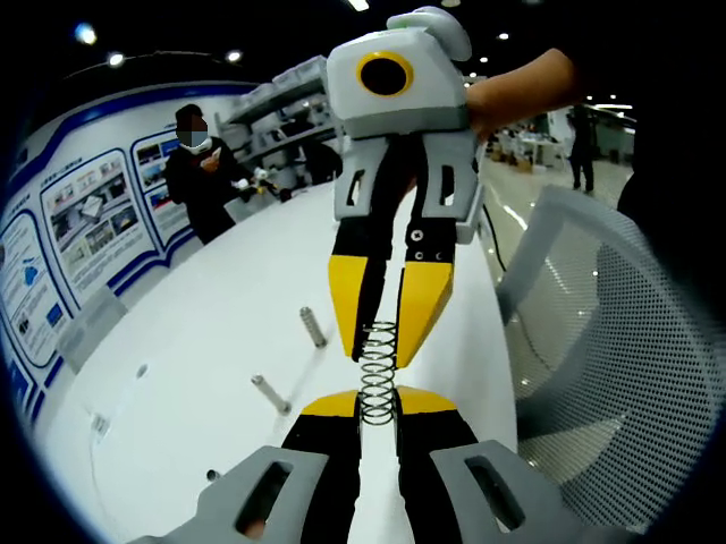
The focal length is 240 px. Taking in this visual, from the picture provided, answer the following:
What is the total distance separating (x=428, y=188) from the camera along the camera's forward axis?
11.1 cm

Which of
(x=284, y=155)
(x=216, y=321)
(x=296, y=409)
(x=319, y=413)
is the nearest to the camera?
(x=319, y=413)

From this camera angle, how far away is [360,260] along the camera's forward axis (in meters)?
0.109

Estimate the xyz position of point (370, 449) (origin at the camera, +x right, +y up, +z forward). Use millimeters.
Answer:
(0, -147, 167)

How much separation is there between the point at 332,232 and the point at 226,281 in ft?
1.032

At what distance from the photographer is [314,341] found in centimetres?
28.3

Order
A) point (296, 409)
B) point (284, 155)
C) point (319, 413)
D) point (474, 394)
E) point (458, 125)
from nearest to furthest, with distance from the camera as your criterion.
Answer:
1. point (319, 413)
2. point (458, 125)
3. point (474, 394)
4. point (296, 409)
5. point (284, 155)

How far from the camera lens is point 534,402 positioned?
0.573ft

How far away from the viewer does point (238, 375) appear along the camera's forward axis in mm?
266

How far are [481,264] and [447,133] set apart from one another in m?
0.287

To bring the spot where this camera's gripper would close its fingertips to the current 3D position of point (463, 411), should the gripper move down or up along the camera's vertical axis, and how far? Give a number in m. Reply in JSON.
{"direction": "down", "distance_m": 0.061}

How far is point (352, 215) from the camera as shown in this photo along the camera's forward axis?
0.398ft

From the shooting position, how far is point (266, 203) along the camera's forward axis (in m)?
1.478

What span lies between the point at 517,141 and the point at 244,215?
16.334 ft

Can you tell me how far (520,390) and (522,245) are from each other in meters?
0.179

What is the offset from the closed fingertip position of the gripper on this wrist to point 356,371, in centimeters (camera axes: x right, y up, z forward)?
(-1.8, -4.3, 13.0)

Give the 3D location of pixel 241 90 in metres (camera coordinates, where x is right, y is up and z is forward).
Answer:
(-1.742, 2.529, 2.144)

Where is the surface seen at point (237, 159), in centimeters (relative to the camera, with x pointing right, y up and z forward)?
(-155.2, 138.5, 225.9)

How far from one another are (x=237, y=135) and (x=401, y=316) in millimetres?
3208

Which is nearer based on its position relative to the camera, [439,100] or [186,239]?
[439,100]

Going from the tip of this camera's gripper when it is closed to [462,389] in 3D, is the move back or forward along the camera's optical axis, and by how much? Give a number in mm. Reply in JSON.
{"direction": "forward", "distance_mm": 82}

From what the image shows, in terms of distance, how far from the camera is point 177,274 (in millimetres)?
748

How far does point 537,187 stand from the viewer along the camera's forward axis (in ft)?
9.388

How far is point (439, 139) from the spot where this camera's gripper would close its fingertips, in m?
0.141

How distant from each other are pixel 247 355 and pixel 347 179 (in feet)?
0.936

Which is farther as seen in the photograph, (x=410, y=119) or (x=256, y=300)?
(x=256, y=300)

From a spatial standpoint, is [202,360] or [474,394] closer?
[474,394]
